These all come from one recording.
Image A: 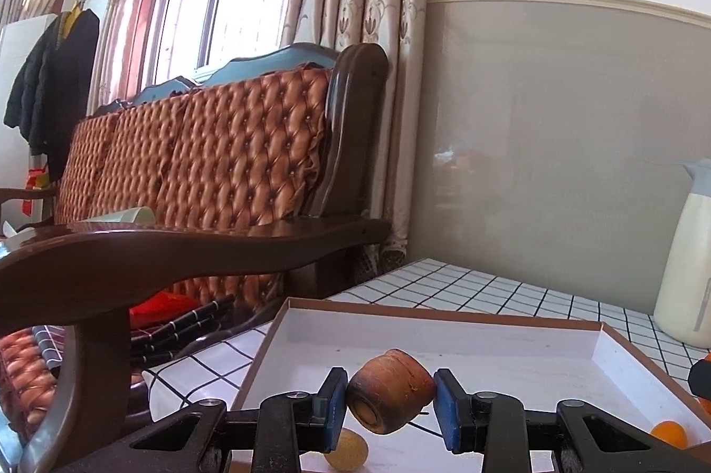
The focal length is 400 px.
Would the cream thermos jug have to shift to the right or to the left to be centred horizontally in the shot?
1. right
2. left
2
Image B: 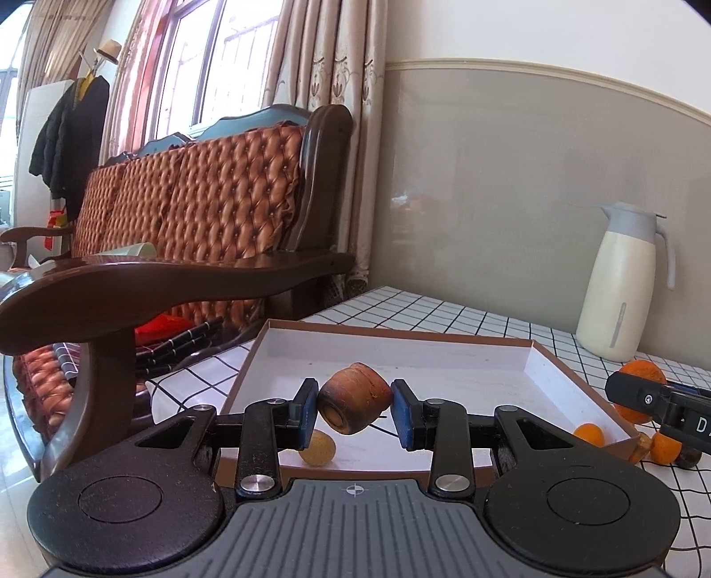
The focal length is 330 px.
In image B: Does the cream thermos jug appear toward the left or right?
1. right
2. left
1
